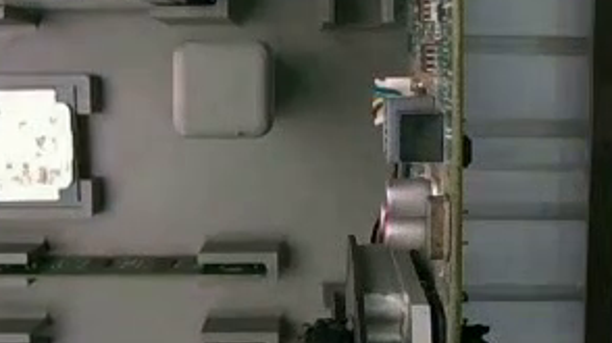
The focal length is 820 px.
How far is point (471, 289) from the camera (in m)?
0.396
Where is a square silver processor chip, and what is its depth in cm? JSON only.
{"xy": [21, 123], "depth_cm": 36.6}
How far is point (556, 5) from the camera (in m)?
0.388
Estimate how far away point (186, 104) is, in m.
0.242
